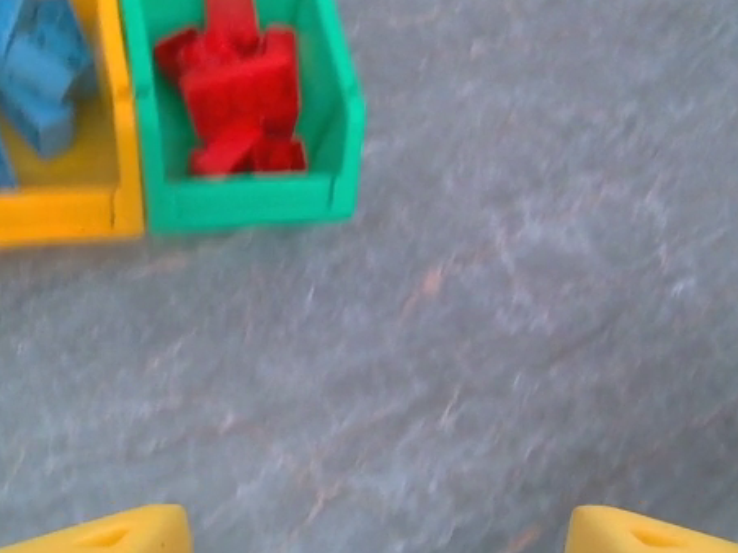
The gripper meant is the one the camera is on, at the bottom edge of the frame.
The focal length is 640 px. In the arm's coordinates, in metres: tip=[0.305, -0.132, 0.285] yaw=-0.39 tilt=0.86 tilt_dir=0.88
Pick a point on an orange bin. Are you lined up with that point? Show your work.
Orange bin: pixel (10, 217)
Where the gripper would land if lowered vertically: (217, 535)
Offset right in the picture ≈ -0.118 m
Offset up in the picture ≈ 0.152 m
Picture right, in the arm's axes = (cos(yaw), sin(yaw)) = (cos(-0.39), sin(-0.39)) = (0.925, -0.380)
Picture up, in the arm's axes = (-sin(yaw), cos(yaw)) = (0.380, 0.925)
Move = offset right × picture right + offset up × picture up = -0.118 × (0.925, -0.380) + 0.152 × (0.380, 0.925) = (-0.051, 0.185) m
New position = tip + move = (0.305, -0.132) + (-0.051, 0.185) = (0.254, 0.053) m
Distance to move = √((-0.051)² + 0.185²) = 0.192 m
Lined up (within 0.02 m)? 0.192 ≥ 0.02, so no
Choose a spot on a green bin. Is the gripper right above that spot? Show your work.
Green bin: pixel (247, 204)
Where the gripper would land if lowered vertically: (217, 535)
Offset right in the picture ≈ 0.001 m
Offset up in the picture ≈ 0.177 m
Picture right, in the arm's axes = (cos(yaw), sin(yaw)) = (cos(-0.39), sin(-0.39)) = (0.925, -0.380)
Picture up, in the arm's axes = (-sin(yaw), cos(yaw)) = (0.380, 0.925)
Move = offset right × picture right + offset up × picture up = 0.001 × (0.925, -0.380) + 0.177 × (0.380, 0.925) = (0.068, 0.163) m
New position = tip + move = (0.305, -0.132) + (0.068, 0.163) = (0.373, 0.031) m
Distance to move = √(0.068² + 0.163²) = 0.177 m
Lined up (within 0.02 m)? 0.177 ≥ 0.02, so no
